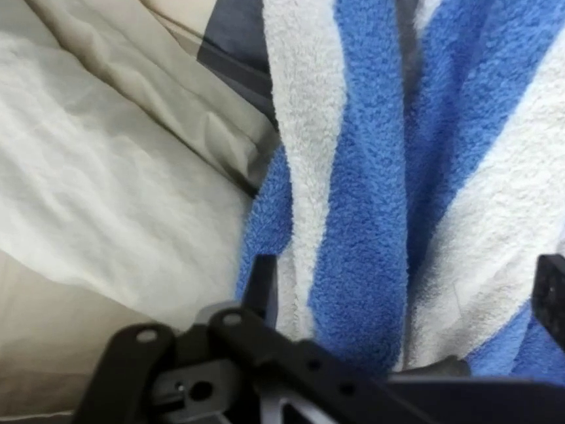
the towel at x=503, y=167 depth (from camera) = 23 centimetres
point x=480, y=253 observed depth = 25 centimetres
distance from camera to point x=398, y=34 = 23 centimetres
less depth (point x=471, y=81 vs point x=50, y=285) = point x=471, y=81
